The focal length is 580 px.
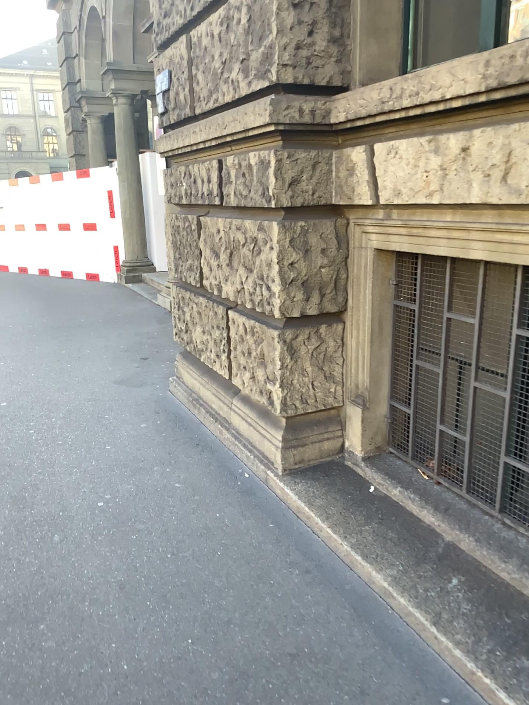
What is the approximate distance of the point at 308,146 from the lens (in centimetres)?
268

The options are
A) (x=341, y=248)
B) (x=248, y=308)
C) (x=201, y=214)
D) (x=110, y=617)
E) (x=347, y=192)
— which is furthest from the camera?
(x=201, y=214)

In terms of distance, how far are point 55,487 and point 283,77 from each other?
234cm

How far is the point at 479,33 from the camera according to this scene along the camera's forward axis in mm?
3020

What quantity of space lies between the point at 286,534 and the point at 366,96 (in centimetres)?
187

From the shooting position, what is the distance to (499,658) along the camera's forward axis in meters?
1.74

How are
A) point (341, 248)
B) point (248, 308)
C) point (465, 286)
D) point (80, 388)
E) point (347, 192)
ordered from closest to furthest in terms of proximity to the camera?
point (465, 286)
point (347, 192)
point (341, 248)
point (248, 308)
point (80, 388)

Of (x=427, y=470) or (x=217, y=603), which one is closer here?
(x=217, y=603)

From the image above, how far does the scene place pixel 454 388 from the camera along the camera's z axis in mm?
2434

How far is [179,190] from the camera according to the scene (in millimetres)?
3766

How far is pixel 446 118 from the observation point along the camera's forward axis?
6.96 feet

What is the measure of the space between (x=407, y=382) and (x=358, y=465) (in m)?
0.47

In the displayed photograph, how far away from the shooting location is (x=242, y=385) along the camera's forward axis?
3.30 m

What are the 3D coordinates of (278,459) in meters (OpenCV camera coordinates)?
(0.08, 0.59, 2.96)

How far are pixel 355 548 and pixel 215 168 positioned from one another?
211 cm

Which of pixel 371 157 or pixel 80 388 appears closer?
pixel 371 157

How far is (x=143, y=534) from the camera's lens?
262cm

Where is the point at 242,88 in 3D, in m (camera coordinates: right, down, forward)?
(-0.10, -1.23, 2.79)

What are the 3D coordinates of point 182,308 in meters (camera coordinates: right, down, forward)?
(-0.57, -0.26, 4.10)

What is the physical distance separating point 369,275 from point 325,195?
0.42 m

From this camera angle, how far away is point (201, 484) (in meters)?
3.04

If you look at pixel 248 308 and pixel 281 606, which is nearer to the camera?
pixel 281 606

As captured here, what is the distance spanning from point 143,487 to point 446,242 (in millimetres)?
1931
